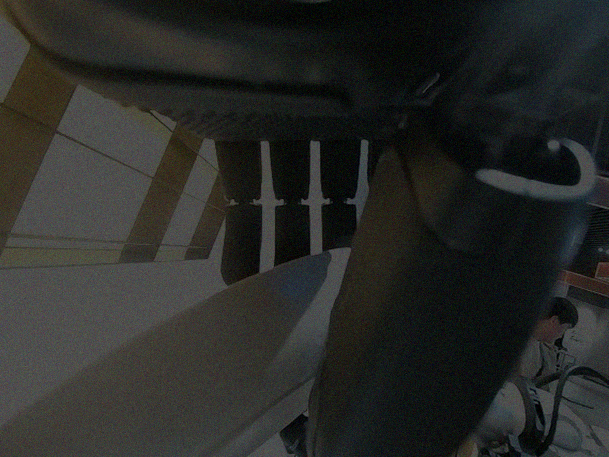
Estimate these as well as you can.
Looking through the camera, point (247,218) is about 12.8 centimeters away.
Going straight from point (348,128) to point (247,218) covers 6.4 centimeters.
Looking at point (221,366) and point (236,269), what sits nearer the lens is point (221,366).
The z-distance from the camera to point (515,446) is 27.0 centimeters.
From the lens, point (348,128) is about 7.7 centimeters away.
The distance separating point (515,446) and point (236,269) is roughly 31.0 centimeters.
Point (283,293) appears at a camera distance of 8.6 centimeters.
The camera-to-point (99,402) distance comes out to 6.8 centimeters.
